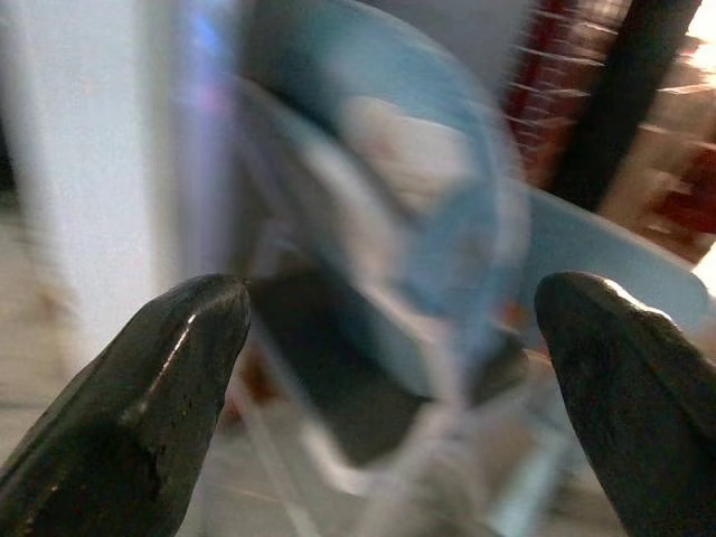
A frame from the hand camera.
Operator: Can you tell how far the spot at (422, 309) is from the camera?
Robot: Close to 383 millimeters.
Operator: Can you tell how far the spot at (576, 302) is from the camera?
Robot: Close to 85 millimeters.
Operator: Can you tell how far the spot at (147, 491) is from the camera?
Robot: Close to 62 millimeters.
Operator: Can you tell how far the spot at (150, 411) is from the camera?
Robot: Close to 60 millimeters.
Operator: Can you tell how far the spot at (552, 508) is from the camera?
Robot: Close to 850 millimeters.
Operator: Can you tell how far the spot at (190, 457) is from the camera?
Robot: Close to 72 millimeters.
